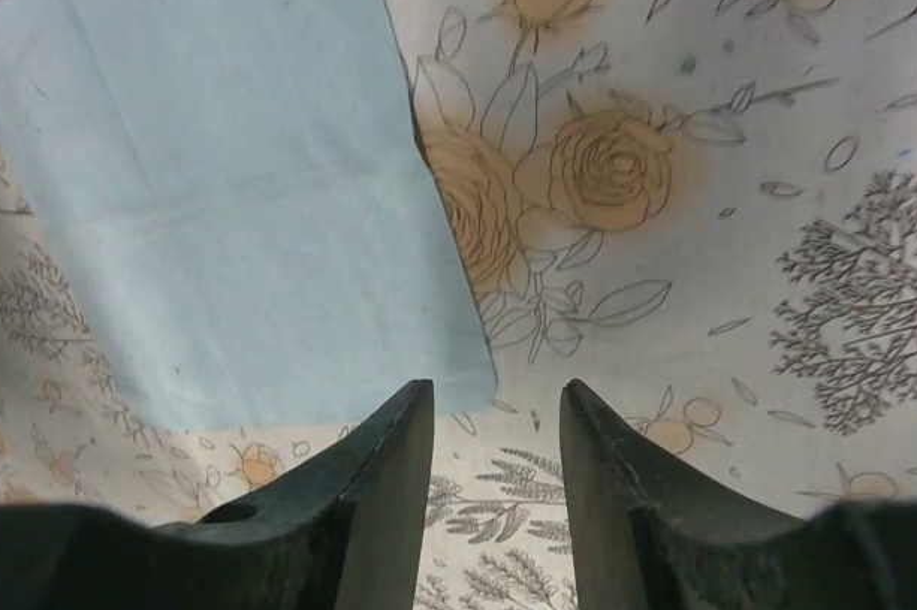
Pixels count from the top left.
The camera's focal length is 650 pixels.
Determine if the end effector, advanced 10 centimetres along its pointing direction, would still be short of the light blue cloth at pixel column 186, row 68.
no
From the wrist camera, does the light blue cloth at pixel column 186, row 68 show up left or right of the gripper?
left
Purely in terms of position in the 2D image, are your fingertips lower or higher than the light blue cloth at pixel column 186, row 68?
lower
